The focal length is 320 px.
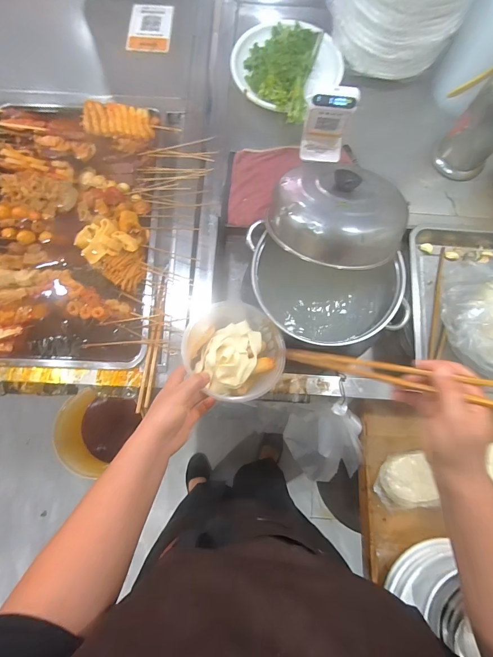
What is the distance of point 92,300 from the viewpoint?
0.643m

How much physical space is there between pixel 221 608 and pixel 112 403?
110.6cm

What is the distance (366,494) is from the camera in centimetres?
66.6

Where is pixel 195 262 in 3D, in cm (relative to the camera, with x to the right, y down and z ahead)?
(-10.6, -13.8, 67.0)

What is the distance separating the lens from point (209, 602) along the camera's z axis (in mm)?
256

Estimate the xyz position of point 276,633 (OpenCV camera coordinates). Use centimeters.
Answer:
(2.2, 22.0, 23.2)

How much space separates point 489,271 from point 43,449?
167.0cm

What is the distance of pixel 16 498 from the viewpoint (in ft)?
4.326

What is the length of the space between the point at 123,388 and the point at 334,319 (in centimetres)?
42.9

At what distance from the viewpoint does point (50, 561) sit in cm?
32.6

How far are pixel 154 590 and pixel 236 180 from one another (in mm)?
693

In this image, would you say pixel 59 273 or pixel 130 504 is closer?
pixel 130 504

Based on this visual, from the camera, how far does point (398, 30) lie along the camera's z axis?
62.9 cm

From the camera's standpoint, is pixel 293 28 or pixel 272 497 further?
pixel 272 497

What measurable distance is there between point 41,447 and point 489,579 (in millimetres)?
1559

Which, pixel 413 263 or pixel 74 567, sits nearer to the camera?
pixel 74 567

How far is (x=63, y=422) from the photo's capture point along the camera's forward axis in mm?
1071

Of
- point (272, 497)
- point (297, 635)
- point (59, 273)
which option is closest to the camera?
point (297, 635)

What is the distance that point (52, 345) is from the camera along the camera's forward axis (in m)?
0.633

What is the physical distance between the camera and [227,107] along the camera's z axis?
0.735 m

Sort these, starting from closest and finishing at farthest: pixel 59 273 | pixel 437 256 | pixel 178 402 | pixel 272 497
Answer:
pixel 178 402, pixel 59 273, pixel 437 256, pixel 272 497

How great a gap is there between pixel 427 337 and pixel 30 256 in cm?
85.1

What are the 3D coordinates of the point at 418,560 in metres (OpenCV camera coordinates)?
(0.307, 0.414, 0.574)
